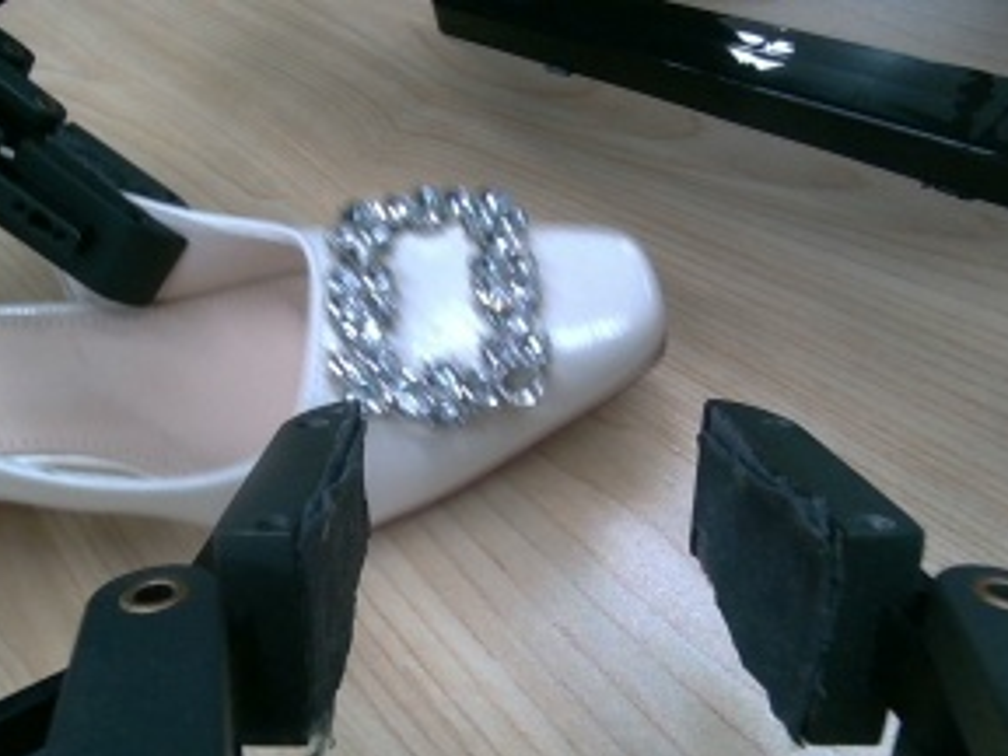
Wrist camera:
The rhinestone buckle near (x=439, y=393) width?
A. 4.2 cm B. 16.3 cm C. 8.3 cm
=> A
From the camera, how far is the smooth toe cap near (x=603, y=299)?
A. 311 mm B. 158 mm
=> B
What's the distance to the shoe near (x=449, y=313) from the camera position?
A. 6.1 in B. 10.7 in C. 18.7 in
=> A
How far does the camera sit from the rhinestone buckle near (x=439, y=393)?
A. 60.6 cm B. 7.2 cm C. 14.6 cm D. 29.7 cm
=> C
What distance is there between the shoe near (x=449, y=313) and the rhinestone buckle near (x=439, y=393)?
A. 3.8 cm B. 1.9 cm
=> B
